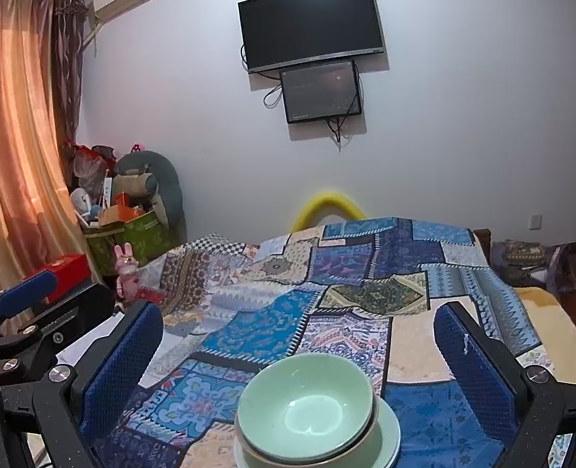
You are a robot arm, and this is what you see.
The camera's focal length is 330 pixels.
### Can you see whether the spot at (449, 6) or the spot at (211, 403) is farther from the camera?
spot at (449, 6)

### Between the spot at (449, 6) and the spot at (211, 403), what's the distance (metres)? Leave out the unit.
1.97

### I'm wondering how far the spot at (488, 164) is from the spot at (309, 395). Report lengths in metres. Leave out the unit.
1.69

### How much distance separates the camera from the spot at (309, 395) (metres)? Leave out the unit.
0.36

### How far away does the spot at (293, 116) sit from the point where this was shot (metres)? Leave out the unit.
1.62

